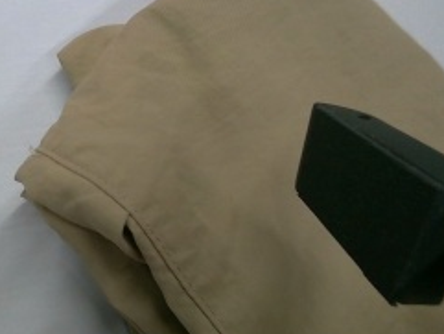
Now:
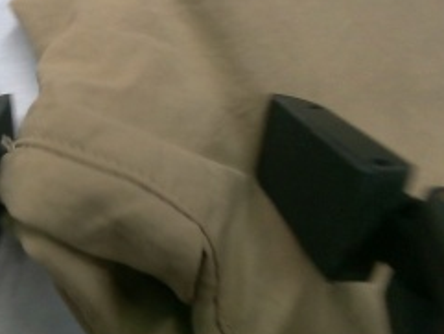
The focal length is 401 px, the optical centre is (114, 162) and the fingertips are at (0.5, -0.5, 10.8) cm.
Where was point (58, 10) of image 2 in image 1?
[91, 55]
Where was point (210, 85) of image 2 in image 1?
[202, 110]
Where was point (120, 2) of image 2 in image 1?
[136, 46]
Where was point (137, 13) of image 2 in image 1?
[147, 54]
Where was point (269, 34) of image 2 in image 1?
[242, 69]
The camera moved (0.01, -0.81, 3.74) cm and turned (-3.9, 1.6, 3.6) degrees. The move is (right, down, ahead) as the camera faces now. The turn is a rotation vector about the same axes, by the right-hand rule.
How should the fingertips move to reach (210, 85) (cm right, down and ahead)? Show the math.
Same point in image 1: (202, 110)
Lens distortion: small
With the camera's turn undone = (202, 110) rotated by (3.9, -1.6, -3.6) degrees = (187, 77)
Parallax in x = 187 - 210 = -23 px
Pixels from centre = 187 - 114 = 73 px
Depth = (focal length * move right - pixels from centre * move ahead) / parallax = (401 * 0.01 - 73 * 3.74) / (-23) = (4.01 - 273.02) / (-23) = -269.01 / (-23) = 11.7 cm
Right of the camera = (x - centre x) * depth / focal length = (210 - 114) * 11.7 / 401 = 2.8 cm
Down from the camera = (y - centre y) * depth / focal length = (85 - 162) * 11.7 / 401 = -2.2 cm
From the fingertips = (right, down, depth) - fingertips = (2.8, -2.2, 11.7) - (0.5, -0.5, 10.8) = (2.3, -1.7, 0.9) cm
Would the fingertips close on that exact spot? maybe
